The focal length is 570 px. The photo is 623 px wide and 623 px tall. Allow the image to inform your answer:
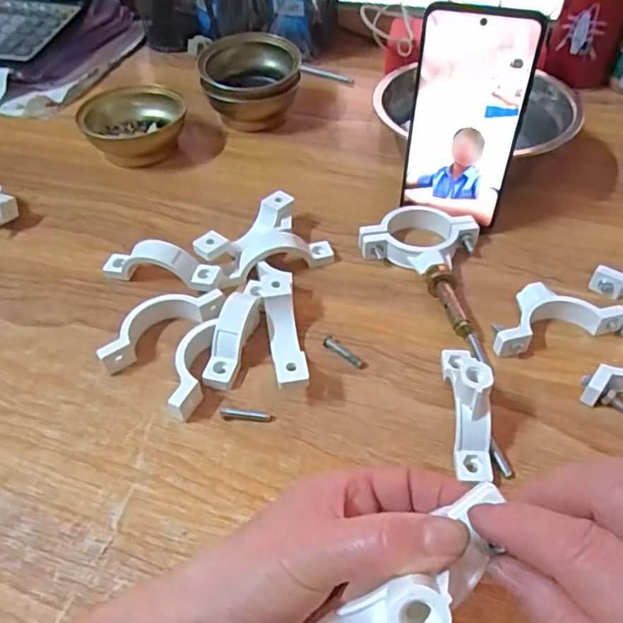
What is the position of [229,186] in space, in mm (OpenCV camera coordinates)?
(-74, -112, 507)

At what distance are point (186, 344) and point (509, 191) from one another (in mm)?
305

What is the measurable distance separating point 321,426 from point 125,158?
33.9cm

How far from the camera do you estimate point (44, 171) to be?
52.4 centimetres

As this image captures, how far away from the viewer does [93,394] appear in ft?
1.158

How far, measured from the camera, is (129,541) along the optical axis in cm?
29.1

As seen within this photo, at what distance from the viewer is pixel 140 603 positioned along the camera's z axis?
203mm

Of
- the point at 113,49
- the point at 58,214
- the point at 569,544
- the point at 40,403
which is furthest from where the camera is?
the point at 113,49

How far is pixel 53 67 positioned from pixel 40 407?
47.0 cm

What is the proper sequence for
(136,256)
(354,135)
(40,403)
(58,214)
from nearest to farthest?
(40,403), (136,256), (58,214), (354,135)

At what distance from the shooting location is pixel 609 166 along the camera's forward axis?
0.513 m

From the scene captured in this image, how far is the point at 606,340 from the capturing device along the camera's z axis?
14.81 inches

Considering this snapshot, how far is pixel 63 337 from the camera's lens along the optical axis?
0.387 m

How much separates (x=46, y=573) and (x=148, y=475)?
0.066 metres

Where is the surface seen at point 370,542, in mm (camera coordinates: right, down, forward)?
(19, 75, 183)

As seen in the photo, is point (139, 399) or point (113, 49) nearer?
point (139, 399)

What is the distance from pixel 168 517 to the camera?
298mm

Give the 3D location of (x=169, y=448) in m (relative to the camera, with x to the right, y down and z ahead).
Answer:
(-0.082, 0.079, 0.326)

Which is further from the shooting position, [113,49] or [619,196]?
[113,49]

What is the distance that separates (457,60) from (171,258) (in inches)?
9.26

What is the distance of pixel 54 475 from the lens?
1.040ft

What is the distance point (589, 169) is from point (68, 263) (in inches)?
17.80

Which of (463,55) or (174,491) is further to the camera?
(463,55)
